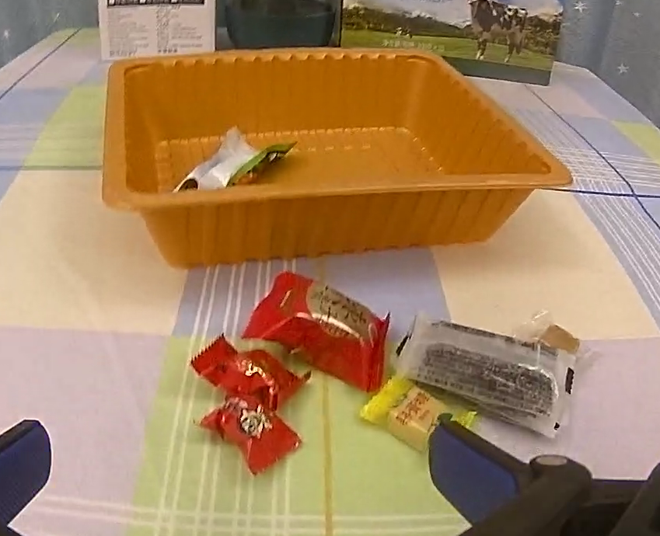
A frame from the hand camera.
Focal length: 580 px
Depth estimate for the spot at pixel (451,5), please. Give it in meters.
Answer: 0.613m.
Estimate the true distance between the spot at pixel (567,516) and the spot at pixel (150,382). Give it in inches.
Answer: 8.4in.
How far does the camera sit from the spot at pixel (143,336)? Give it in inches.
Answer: 11.0in.
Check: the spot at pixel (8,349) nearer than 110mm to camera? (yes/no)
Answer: No.
